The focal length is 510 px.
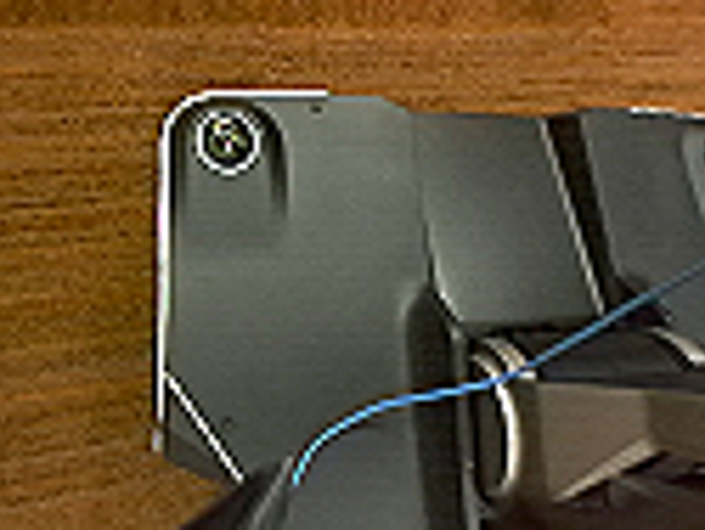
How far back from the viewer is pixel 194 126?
445mm

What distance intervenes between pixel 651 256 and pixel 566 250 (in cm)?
8.6

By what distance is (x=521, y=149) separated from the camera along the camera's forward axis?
1.854 ft

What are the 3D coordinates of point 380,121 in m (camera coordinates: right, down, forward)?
(0.027, -0.137, 0.485)

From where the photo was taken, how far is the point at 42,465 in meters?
0.63

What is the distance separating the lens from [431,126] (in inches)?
21.30

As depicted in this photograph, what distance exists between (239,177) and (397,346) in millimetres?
199

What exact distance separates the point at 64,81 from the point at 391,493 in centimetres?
67.0

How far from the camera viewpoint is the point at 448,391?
369mm

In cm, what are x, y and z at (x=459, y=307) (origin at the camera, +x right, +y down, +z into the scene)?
(10.1, 4.0, 48.2)

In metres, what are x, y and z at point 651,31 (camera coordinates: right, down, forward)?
(0.511, -0.401, 0.865)

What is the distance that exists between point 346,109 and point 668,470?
376mm

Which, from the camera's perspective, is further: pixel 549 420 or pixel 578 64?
pixel 578 64

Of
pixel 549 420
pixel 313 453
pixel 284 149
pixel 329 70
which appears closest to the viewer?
pixel 549 420

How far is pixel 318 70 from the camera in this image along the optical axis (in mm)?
777

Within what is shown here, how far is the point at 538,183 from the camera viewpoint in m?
0.56

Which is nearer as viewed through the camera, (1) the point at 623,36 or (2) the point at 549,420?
(2) the point at 549,420

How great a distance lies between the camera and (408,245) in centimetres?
45.9

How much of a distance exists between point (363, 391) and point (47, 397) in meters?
0.45

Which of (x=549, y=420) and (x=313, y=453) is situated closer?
(x=549, y=420)

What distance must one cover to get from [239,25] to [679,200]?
2.032 feet

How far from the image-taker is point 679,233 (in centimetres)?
54.5

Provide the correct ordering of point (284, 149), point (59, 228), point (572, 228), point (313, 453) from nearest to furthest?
point (313, 453)
point (284, 149)
point (572, 228)
point (59, 228)
